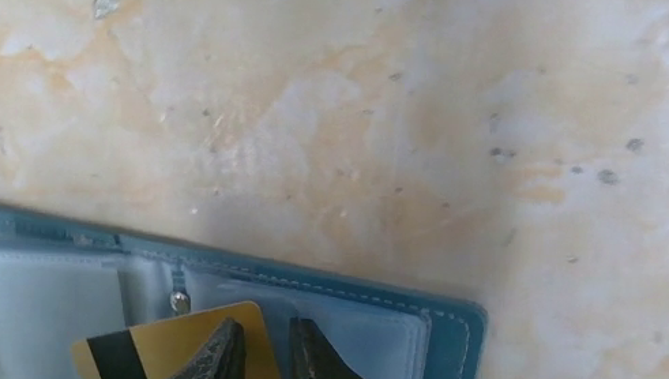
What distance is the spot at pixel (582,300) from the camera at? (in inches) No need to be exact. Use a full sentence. Looking through the camera, the spot at pixel (582,300) is about 5 in away.
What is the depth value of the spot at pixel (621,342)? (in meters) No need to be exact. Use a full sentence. From where the picture was taken, the spot at pixel (621,342) is about 0.13 m away.
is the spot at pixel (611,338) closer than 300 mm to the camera yes
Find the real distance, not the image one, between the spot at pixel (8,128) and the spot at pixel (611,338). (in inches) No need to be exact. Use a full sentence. In the real scene, the spot at pixel (8,128) and the spot at pixel (611,338) are separated by 7 in, point to point.
